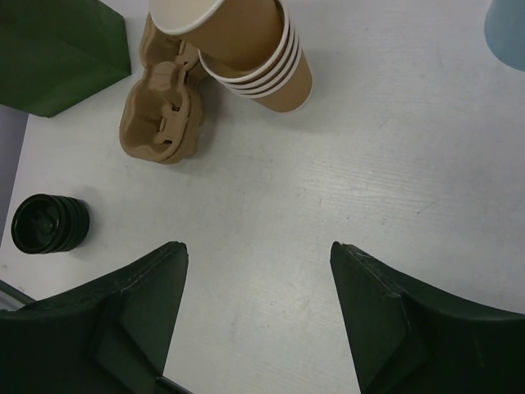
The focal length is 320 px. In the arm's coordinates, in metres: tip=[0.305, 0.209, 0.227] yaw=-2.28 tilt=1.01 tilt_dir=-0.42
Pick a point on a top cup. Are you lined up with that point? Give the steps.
Top cup: at (238, 32)
Spot straight below the gripper: (343, 228)
Offset right in the picture ≈ -0.046 m
Offset up in the picture ≈ 0.147 m
Picture right, in the arm's axes = (cos(yaw), sin(yaw)) = (cos(-2.28), sin(-2.28)) = (-0.651, -0.759)
Picture up, in the arm's axes = (-sin(yaw), cos(yaw)) = (0.759, -0.651)
Move = offset right × picture right + offset up × picture up = -0.046 × (-0.651, -0.759) + 0.147 × (0.759, -0.651) = (0.142, -0.061) m
Goal = tip + move = (0.305, 0.209) + (0.142, -0.061) = (0.447, 0.148) m
Distance to move = √(0.142² + (-0.061)²) = 0.155 m
Lined up (within 0.02 m)? 0.155 ≥ 0.02, so no
